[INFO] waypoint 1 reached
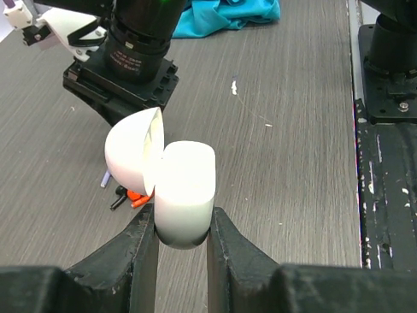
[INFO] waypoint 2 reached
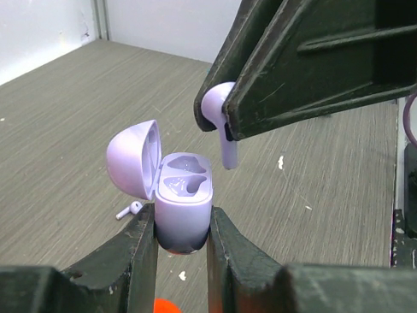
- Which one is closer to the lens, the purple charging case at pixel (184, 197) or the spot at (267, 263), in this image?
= spot at (267, 263)
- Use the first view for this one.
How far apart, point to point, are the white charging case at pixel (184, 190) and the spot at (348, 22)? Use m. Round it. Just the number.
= 0.54
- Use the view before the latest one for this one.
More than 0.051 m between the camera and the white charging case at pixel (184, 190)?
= Yes
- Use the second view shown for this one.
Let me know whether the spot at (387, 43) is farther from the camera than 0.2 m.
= No
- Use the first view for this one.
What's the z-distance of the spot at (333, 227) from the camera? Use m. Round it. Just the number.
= 0.31
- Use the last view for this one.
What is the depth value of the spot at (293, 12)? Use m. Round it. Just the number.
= 0.11
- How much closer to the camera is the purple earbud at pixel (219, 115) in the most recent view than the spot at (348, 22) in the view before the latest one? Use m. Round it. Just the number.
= 0.43
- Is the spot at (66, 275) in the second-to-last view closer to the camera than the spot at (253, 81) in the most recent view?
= Yes
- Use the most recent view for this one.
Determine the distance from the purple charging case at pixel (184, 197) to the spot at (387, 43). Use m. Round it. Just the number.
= 0.10
